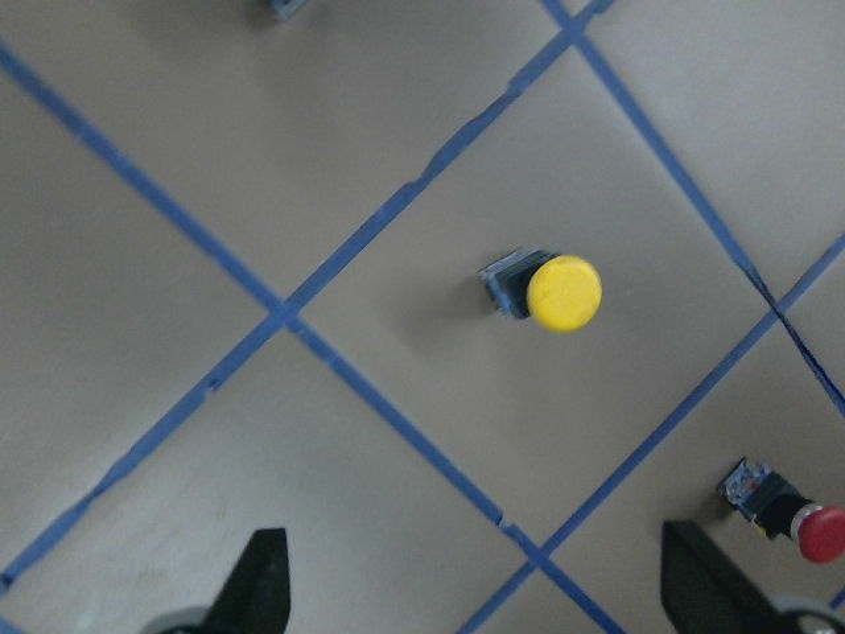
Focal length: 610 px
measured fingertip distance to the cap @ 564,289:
16.3 centimetres
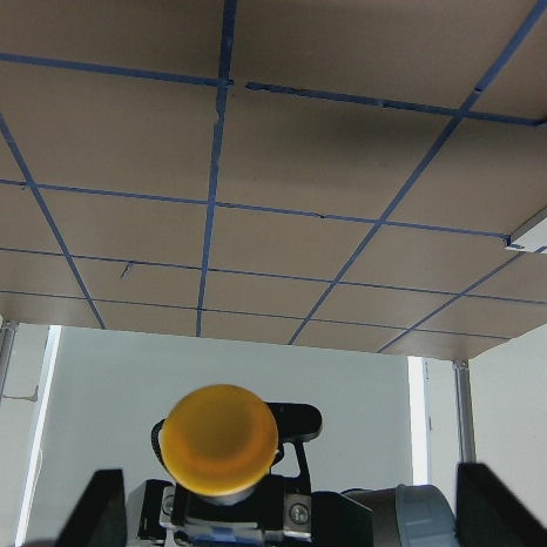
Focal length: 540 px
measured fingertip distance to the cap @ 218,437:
3.2 centimetres
